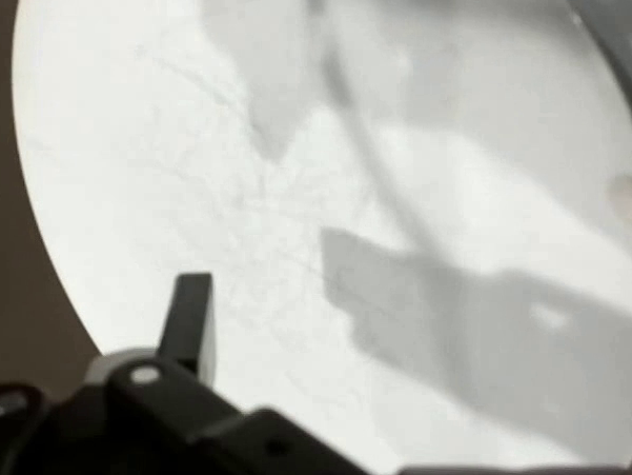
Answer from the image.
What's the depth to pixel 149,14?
It's 7.7 inches away.
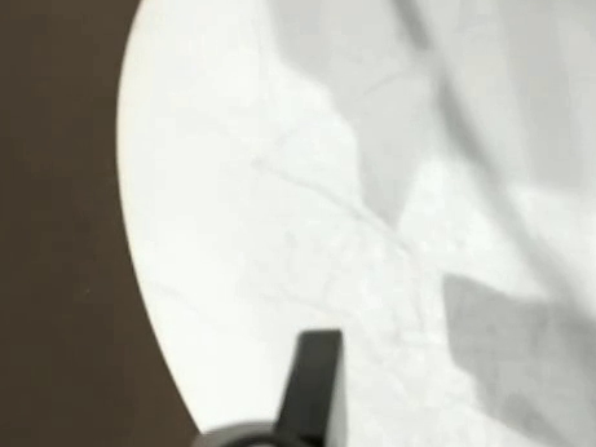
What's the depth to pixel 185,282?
It's 10.4 inches away.
